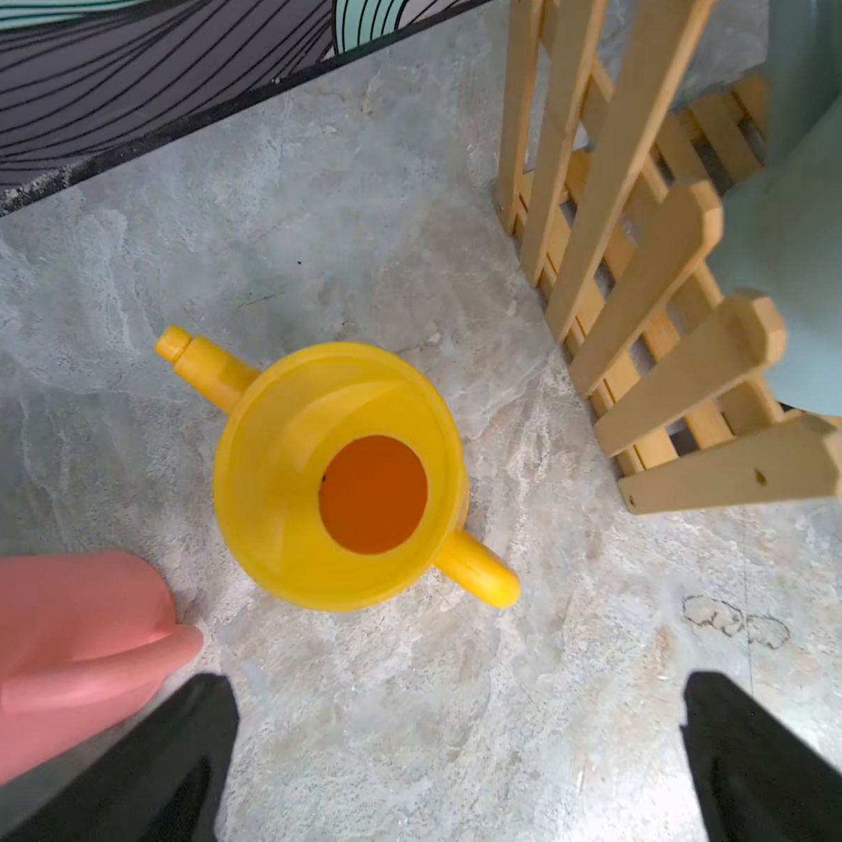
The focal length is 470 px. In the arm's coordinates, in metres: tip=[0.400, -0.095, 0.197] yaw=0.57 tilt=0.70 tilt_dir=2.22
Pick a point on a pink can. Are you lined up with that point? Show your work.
Pink can: at (30, 628)
Spot straight below the gripper: (477, 595)
Offset right in the image ≈ -0.178 m
Offset up in the image ≈ -0.001 m
Image right, in the arm's axes = (cos(yaw), sin(yaw)) = (cos(0.57), sin(0.57)) = (0.842, 0.540)
Image up, in the arm's axes = (-sin(yaw), cos(yaw)) = (-0.540, 0.842)
Move = offset right × image right + offset up × image up = -0.178 × (0.842, 0.540) + (-0.001) × (-0.540, 0.842) = (-0.149, -0.097) m
Goal = tip + move = (0.400, -0.095) + (-0.149, -0.097) = (0.251, -0.192) m
Distance to move = √((-0.149)² + (-0.097)²) = 0.178 m
Lined up (within 0.02 m)? 0.178 ≥ 0.02, so no
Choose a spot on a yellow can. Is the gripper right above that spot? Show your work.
Yellow can: at (287, 438)
Spot straight below the gripper: (477, 595)
Offset right in the image ≈ -0.066 m
Offset up in the image ≈ 0.064 m
Image right, in the arm's axes = (cos(yaw), sin(yaw)) = (cos(0.57), sin(0.57)) = (0.842, 0.540)
Image up, in the arm's axes = (-sin(yaw), cos(yaw)) = (-0.540, 0.842)
Move = offset right × image right + offset up × image up = -0.066 × (0.842, 0.540) + 0.064 × (-0.540, 0.842) = (-0.090, 0.018) m
Goal = tip + move = (0.400, -0.095) + (-0.090, 0.018) = (0.310, -0.077) m
Distance to move = √((-0.090)² + 0.018²) = 0.092 m
Lined up (within 0.02 m)? 0.092 ≥ 0.02, so no
